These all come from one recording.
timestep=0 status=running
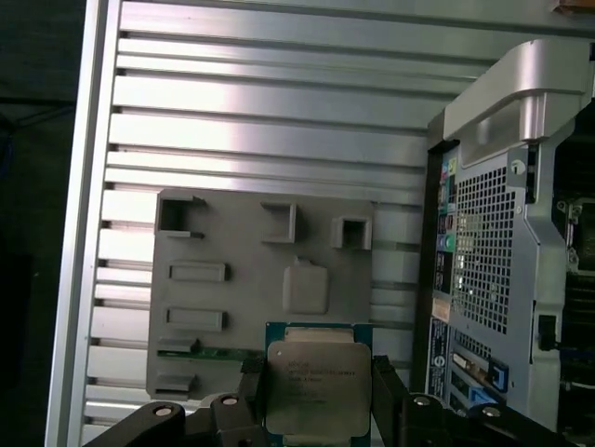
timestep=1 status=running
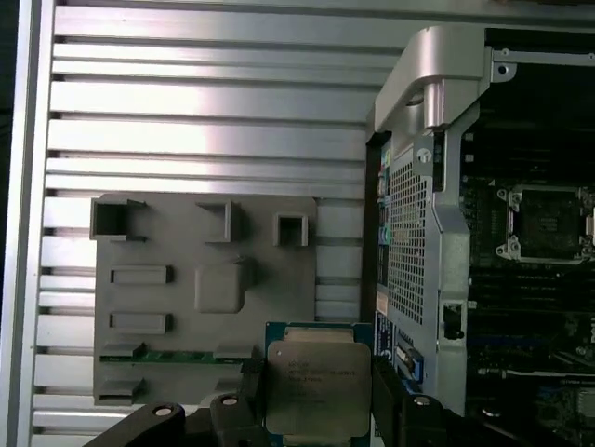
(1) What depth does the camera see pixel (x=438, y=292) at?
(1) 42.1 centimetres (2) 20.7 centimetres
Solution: 2
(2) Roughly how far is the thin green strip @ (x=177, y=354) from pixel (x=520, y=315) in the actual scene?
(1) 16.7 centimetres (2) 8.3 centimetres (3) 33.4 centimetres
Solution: 3
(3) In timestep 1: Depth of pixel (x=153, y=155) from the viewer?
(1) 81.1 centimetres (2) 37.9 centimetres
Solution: 2
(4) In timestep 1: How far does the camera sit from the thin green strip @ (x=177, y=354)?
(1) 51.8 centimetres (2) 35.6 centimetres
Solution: 2
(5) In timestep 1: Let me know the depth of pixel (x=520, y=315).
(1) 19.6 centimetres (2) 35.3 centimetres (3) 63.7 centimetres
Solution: 2
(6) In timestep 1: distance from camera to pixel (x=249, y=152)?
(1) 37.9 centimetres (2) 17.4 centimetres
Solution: 1
